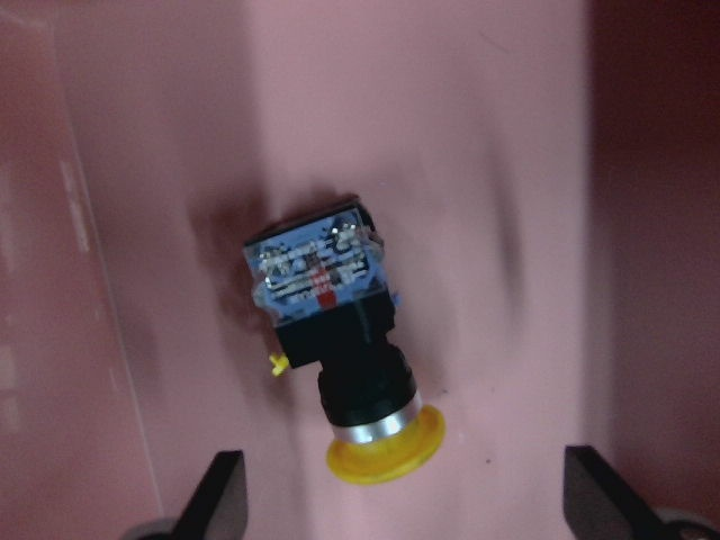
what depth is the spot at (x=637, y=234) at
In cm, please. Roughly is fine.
17
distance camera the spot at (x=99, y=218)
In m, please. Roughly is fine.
0.16
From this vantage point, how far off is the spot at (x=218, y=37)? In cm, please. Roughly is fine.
15
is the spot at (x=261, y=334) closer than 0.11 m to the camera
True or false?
false
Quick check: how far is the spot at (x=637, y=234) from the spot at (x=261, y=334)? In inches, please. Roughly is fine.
5
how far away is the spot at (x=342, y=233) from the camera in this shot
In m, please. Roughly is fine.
0.14
